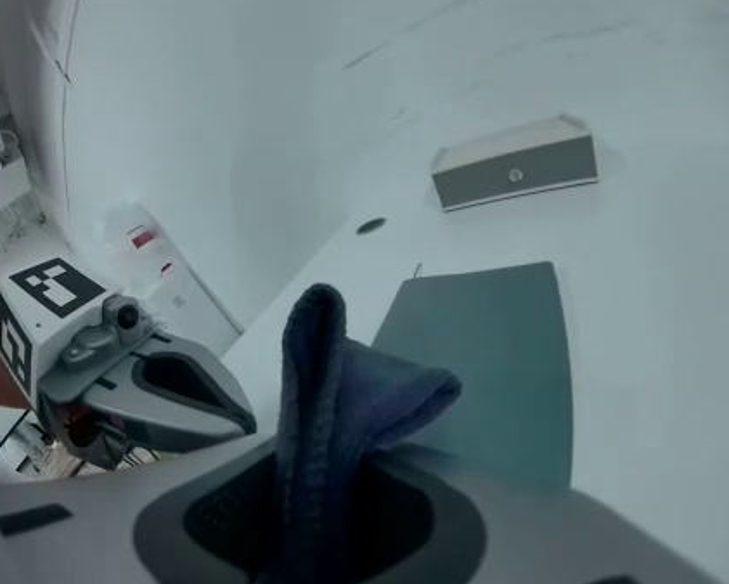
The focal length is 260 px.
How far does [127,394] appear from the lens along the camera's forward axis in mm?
106

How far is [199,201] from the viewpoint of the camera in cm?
77.1

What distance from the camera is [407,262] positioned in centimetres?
33.5

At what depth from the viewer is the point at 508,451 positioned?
11.4cm

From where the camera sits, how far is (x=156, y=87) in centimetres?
50.9

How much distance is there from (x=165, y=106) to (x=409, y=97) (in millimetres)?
710

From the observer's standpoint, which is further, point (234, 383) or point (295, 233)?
point (295, 233)

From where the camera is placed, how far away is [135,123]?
0.620m

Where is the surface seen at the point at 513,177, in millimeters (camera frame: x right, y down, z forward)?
(208, -155, 332)

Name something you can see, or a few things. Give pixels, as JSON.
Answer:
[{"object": "dark blue cloth", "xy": [317, 385]}]

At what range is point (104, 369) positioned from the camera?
0.359 feet

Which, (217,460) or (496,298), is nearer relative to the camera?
(217,460)

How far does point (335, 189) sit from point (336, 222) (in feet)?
0.285

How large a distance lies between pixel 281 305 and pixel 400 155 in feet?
1.199

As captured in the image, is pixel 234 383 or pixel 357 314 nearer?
pixel 234 383

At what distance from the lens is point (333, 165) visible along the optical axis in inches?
21.47

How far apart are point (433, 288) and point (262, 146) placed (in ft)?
1.859

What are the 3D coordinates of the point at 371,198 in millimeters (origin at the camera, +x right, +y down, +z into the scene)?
(19, -207, 568)
